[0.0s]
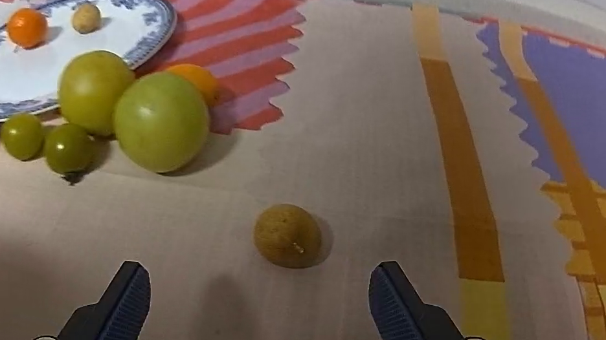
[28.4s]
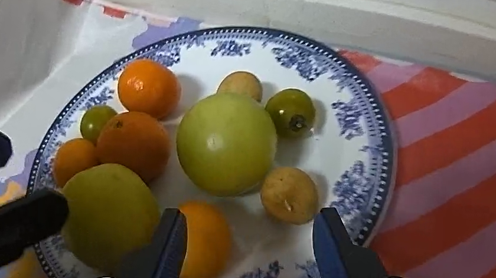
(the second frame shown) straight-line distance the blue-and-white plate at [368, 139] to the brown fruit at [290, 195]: 57 mm.
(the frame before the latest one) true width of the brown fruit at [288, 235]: 28 mm.
